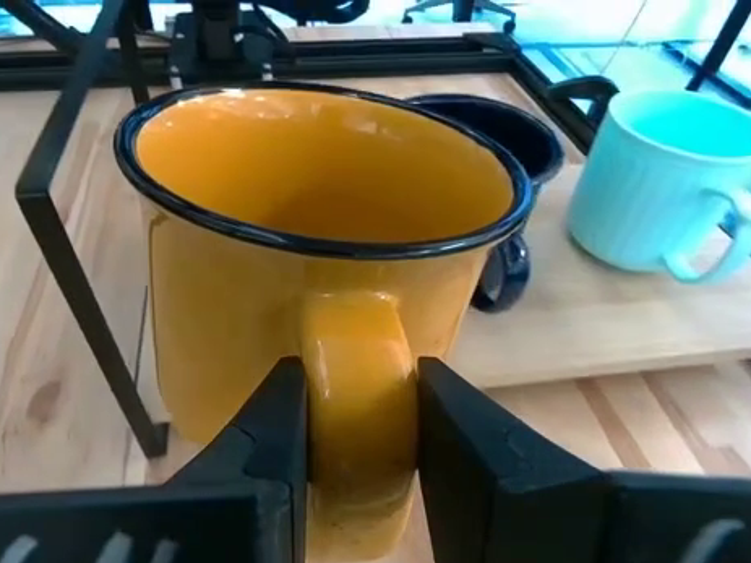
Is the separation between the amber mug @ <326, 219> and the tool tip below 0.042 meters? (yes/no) no
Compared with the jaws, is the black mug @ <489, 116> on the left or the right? Right, I think.
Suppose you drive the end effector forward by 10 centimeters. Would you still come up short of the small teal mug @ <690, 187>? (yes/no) yes
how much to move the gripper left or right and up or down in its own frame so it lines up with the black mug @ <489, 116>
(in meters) The gripper should go 0.096 meters right and 0.045 meters up.
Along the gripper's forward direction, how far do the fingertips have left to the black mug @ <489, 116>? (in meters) Around 0.241 meters to go.
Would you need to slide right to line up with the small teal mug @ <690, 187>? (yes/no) yes
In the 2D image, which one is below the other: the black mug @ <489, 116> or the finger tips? The finger tips appear below the black mug @ <489, 116> in the 2D image.
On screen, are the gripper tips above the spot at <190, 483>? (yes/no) Yes.
